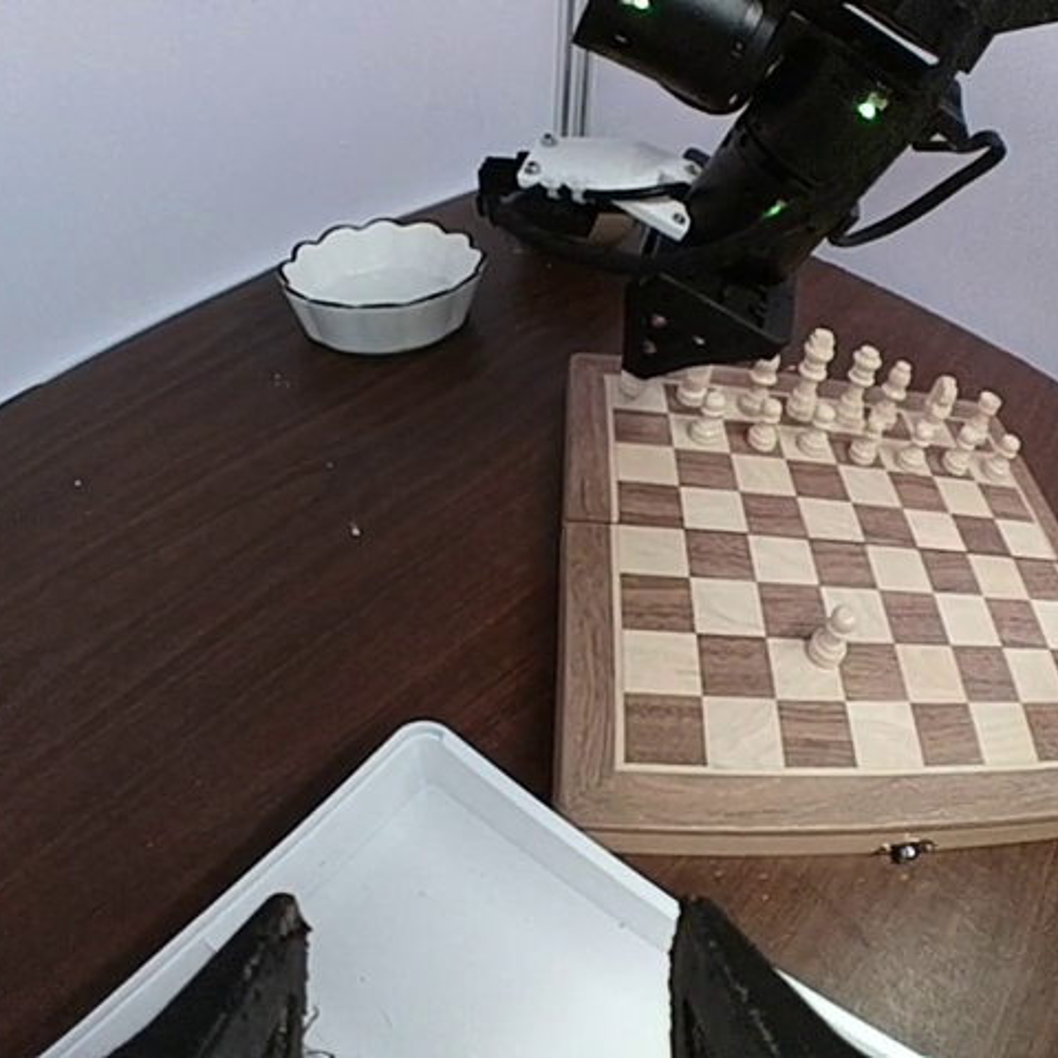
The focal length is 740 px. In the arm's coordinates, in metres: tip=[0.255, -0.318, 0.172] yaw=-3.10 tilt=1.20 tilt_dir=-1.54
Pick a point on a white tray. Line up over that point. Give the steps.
White tray: at (474, 926)
Spot straight below the gripper: (485, 1052)
Gap right in the picture ≈ -0.003 m
Gap up in the picture ≈ 0.044 m
Picture right, in the arm's axes = (cos(yaw), sin(yaw)) = (cos(-3.10), sin(-3.10)) = (-0.999, -0.042)
Picture up, in the arm's axes = (-sin(yaw), cos(yaw)) = (0.042, -0.999)
Move = gap right × picture right + gap up × picture up = -0.003 × (-0.999, -0.042) + 0.044 × (0.042, -0.999) = (0.005, -0.044) m
New position = tip + move = (0.255, -0.318) + (0.005, -0.044) = (0.260, -0.362) m
Distance to move = √(0.005² + (-0.044)²) = 0.044 m
Lined up before the move (within 0.02 m)? 0.044 ≥ 0.02, so no
